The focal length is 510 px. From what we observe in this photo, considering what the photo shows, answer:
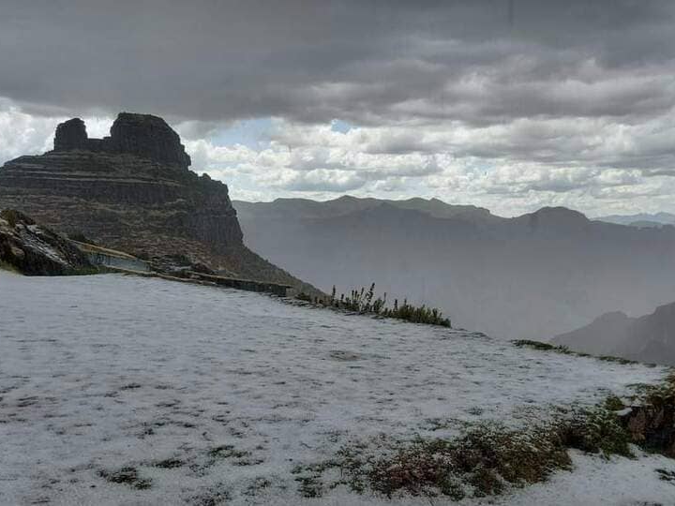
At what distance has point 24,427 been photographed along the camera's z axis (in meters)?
5.21

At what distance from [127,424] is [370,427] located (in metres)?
2.54

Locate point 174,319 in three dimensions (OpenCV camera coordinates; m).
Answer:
(-3.59, 1.49, 11.62)

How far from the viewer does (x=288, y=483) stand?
174 inches

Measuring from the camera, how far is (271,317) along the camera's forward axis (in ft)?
42.3

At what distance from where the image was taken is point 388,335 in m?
11.3

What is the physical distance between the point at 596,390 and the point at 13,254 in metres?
19.5

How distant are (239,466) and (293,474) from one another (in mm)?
496

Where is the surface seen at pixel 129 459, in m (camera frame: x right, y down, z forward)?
(-1.82, 1.83, 4.63)

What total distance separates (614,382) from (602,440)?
90.4 inches

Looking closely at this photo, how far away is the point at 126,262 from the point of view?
28996mm

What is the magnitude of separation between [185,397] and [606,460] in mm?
4940

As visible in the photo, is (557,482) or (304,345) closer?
(557,482)

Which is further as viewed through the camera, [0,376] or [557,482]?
[0,376]

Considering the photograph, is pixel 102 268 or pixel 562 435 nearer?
pixel 562 435

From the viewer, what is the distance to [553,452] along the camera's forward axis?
5.51 m

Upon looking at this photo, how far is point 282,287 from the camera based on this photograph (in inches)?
810

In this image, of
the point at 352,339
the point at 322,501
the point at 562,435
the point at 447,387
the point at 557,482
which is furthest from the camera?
the point at 352,339

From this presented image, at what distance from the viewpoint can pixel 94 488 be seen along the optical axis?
4.16m

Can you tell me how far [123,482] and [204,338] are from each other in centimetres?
563

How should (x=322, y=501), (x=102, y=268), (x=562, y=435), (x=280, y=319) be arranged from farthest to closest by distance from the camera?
(x=102, y=268), (x=280, y=319), (x=562, y=435), (x=322, y=501)

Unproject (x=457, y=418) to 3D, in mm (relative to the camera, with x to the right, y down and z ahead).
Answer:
(1415, 1953, 6010)

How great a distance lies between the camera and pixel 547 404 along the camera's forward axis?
6.72 metres
